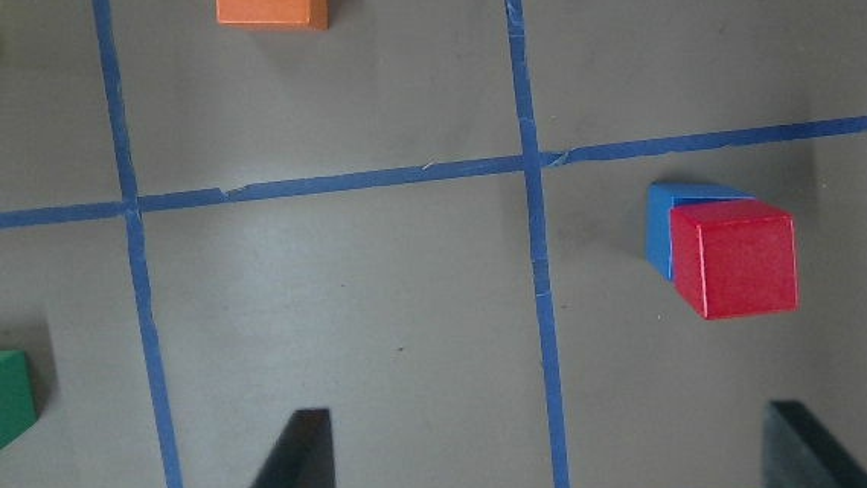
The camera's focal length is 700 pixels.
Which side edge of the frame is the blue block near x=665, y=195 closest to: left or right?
Right
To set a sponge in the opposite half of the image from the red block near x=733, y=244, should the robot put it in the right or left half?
Left
